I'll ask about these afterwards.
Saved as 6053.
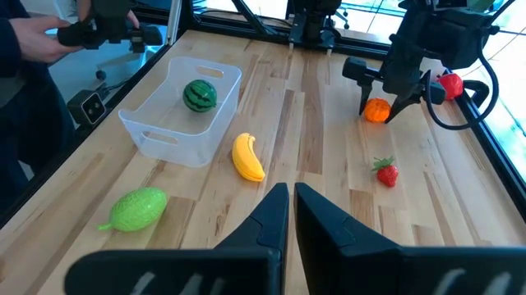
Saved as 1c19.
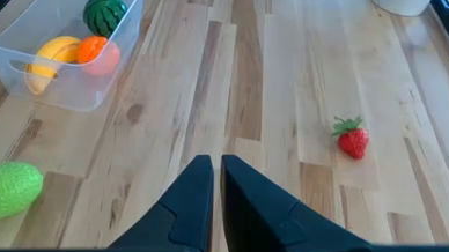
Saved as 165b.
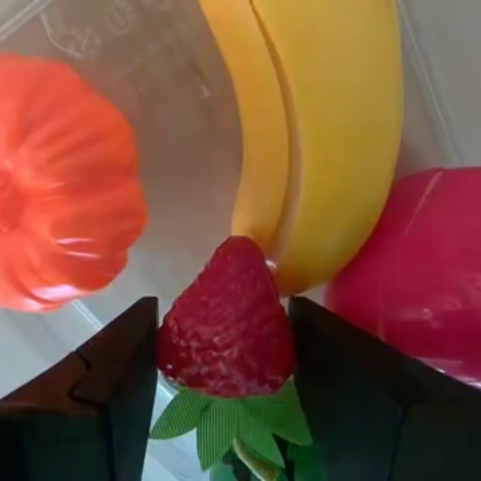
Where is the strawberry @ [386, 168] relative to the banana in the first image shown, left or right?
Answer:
right
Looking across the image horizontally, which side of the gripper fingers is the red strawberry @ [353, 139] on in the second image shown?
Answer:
right
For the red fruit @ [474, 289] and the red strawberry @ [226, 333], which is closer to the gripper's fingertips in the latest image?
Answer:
the red strawberry
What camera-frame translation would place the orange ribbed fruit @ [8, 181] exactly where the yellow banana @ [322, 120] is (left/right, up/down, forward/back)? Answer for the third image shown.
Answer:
5.5 cm to the right; 1.0 cm up; 0.2 cm back
